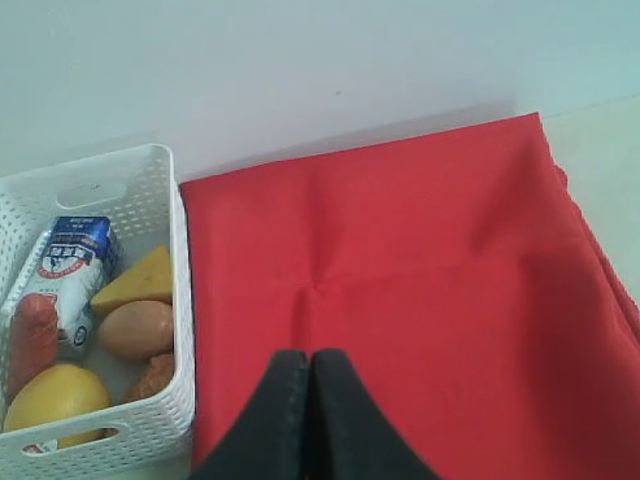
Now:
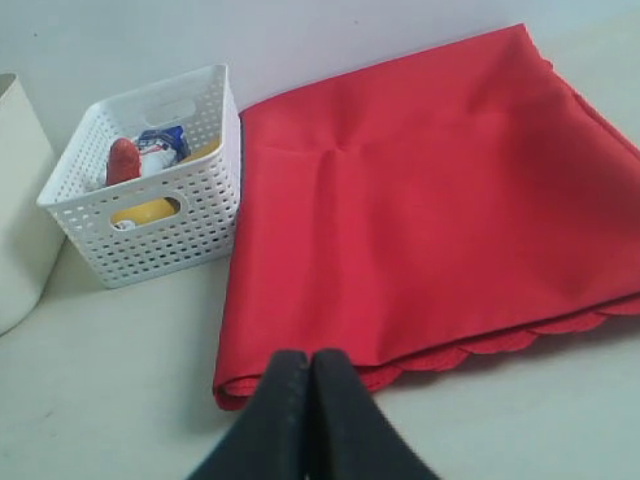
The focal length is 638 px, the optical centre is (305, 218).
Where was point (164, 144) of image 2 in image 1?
[86, 254]
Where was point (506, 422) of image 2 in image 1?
out of view
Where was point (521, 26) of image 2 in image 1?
[535, 117]
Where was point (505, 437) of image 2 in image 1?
out of view
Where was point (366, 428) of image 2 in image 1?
on the gripper
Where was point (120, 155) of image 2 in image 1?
[30, 321]
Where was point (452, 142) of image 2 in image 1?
[455, 307]
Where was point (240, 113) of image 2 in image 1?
[184, 189]
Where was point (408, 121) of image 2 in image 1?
[399, 252]
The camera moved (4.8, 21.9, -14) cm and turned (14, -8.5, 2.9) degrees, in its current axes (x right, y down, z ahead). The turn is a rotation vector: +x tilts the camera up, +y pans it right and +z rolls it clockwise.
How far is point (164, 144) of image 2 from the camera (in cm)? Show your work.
Same point in image 1: (86, 254)
Lens distortion: small
Corrected for the turn = (86, 254) rotated by (-14, 8.5, -2.9) degrees = (186, 420)
Disparity in y = 420 − 144 = 276 px
Pixels from centre = 420 − 218 = 202 px
Depth = (focal length × move down − pixels from centre × move ahead) / disparity = (638 × 21.9 − 202 × (-14)) / 276 = (13972.2 − (-2828)) / 276 = 16800.2 / 276 = 60.9 cm
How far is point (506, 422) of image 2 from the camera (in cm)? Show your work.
Same point in image 1: out of view, so can't triangulate
Depth ≈ 31.3 cm
